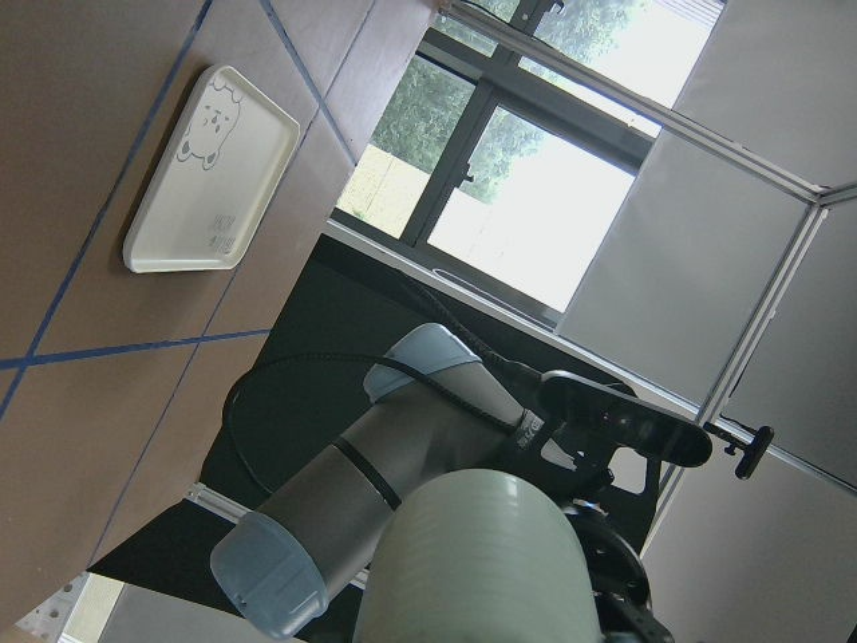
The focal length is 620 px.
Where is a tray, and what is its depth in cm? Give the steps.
Location: (233, 141)
Endpoints: (172, 270), (257, 90)
Span in pixels = sqrt((257 - 172)**2 + (270 - 90)**2) = 199 px
Physical span ~ 22.4 cm
Depth = focal length * physical span / span in pixels = 620 * 22.4 / 199 = 69.8 cm
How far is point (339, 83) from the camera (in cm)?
96.0
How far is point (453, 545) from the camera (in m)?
0.261
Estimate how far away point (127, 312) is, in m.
0.669
